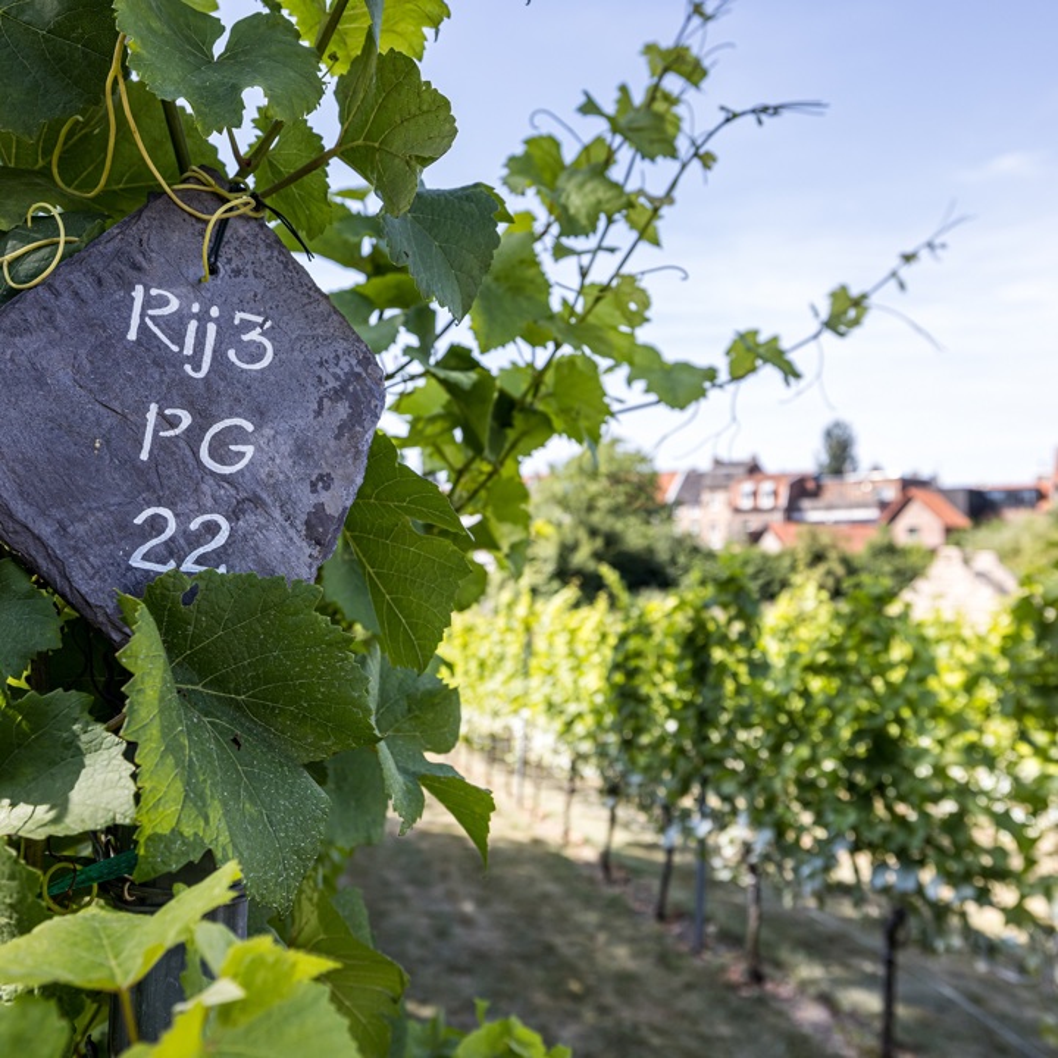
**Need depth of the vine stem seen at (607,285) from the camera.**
I'd say 1185 mm.

